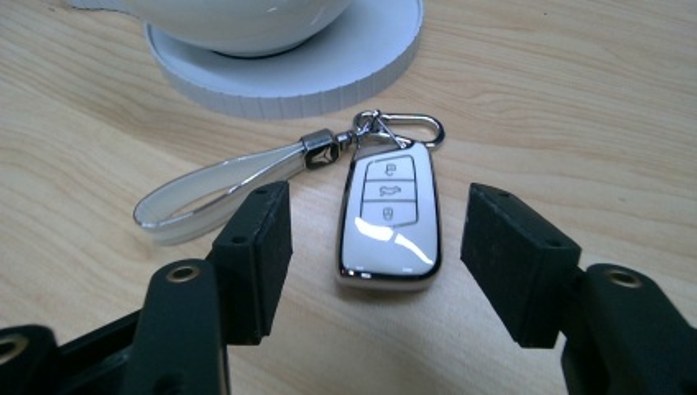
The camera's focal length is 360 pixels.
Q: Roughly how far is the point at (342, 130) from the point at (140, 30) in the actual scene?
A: Close to 157 mm.
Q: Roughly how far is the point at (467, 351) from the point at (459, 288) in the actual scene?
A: Close to 23 mm.
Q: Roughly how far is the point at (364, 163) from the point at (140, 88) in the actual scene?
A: Close to 140 mm.
